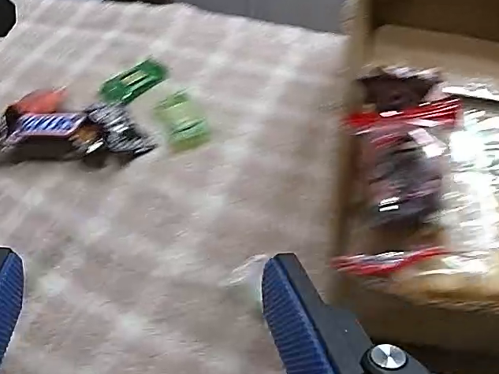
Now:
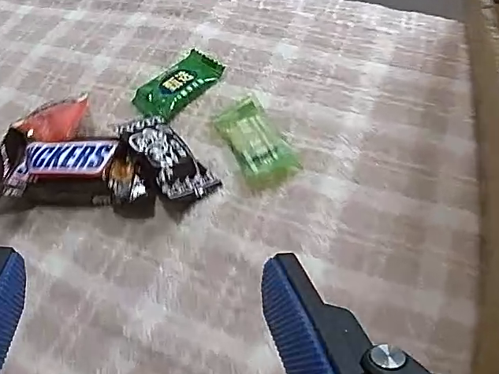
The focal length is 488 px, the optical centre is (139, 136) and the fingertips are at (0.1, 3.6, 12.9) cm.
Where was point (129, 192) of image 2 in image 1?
[87, 147]
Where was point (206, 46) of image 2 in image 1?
[159, 55]
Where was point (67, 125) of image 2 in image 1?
[50, 105]
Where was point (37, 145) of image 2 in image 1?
[27, 116]
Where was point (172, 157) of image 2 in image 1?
[121, 125]
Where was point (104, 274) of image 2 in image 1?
[66, 202]
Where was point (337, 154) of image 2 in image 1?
[243, 129]
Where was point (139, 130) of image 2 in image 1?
[101, 108]
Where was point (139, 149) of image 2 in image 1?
[98, 119]
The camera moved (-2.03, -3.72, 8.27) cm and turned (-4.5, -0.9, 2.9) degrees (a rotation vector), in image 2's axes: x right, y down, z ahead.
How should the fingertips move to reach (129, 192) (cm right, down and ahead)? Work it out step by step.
Match in image 1: (87, 147)
Lens distortion: small
With the camera's turn undone = (87, 147) rotated by (4.5, 0.9, -2.9) degrees = (94, 111)
Shift in y = 111 − 192 = -81 px
Pixels from centre = 111 − 136 = -25 px
Depth = (focal length × move down − pixels from centre × move ahead) ÷ shift = (488 × (-3.72) − (-25) × 8.27) ÷ (-81) = (-1815.36 − (-206.75)) ÷ (-81) = -1608.61 ÷ (-81) = 19.9 cm
Right of the camera = (x − centre x) × depth ÷ focal length = (129 − 139) × 19.9 ÷ 488 = -0.4 cm
Down from the camera = (y − centre y) × depth ÷ focal length = (192 − 136) × 19.9 ÷ 488 = 2.3 cm
From the fingertips = (right, down, depth) − fingertips = (-0.4, 2.3, 19.9) − (0.1, 3.6, 12.9) = (-0.5, -1.3, 7.0) cm
Between the fingers? no
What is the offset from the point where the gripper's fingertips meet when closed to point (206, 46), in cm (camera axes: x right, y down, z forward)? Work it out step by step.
Match in image 1: (159, 55)
Lens distortion: small
With the camera's turn undone = (159, 55) rotated by (4.5, 0.9, -2.9) degrees = (162, 14)
Shift in x = 162 − 206 = -44 px
Pixels from centre = 162 − 139 = 23 px
Depth = (focal length × move right − pixels from centre × move ahead) ÷ shift = (488 × (-2.03) − 23 × 8.27) ÷ (-44) = (-990.64 − 190.21) ÷ (-44) = -1180.85 ÷ (-44) = 26.8 cm
Right of the camera ≈ 3.8 cm
Down from the camera ≈ -5.1 cm
From the fingertips = (right, down, depth) − fingertips = (3.8, -5.1, 26.8) − (0.1, 3.6, 12.9) = (3.7, -8.7, 13.9) cm
Between the fingers? no
